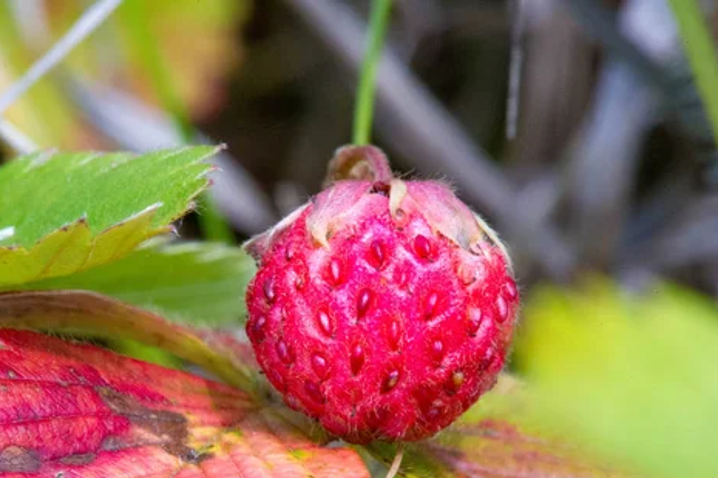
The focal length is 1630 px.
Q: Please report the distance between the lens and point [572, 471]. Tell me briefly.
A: Around 84 millimetres.
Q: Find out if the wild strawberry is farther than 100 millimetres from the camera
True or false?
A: False.
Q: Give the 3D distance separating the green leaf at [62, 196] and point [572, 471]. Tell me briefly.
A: Looks like 30 millimetres.
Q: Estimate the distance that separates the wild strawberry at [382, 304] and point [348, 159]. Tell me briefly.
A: Estimated: 11 millimetres.
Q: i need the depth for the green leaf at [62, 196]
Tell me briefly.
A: That's 85 millimetres.
